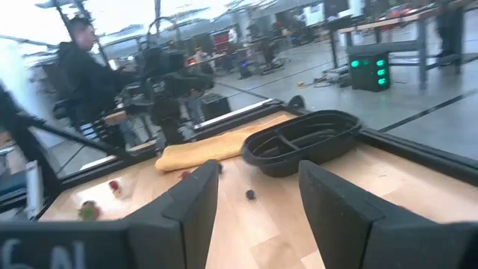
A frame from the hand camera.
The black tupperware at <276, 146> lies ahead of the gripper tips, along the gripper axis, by 37 centimeters.
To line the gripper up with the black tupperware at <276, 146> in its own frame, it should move 7 centimeters right and 15 centimeters down.
